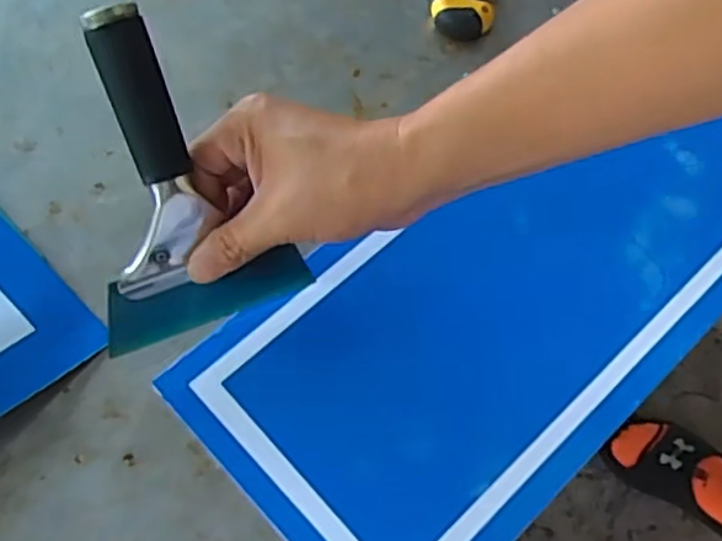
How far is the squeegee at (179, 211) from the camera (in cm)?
40.0
